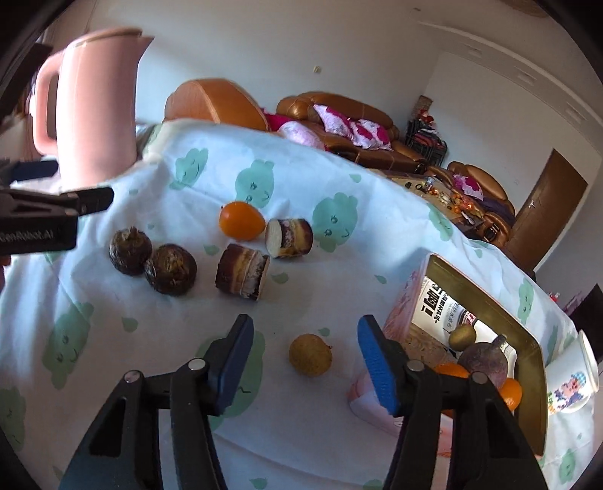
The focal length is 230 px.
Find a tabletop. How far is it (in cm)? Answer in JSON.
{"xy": [339, 271], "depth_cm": 20.8}
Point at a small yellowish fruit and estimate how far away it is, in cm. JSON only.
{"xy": [310, 354], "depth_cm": 12.7}
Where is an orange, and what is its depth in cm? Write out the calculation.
Pixel: (241, 221)
Edges: (220, 212), (264, 232)
Apparent size = √((264 - 220)² + (232 - 212)²) = 48 px
Actual size ≈ 4.3 cm
Distance from the camera = focal length · actual size / apparent size = 230 · 4.3 / 48 = 20.6 cm
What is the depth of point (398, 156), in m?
2.632
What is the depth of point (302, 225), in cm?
19.2
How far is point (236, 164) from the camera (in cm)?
23.4
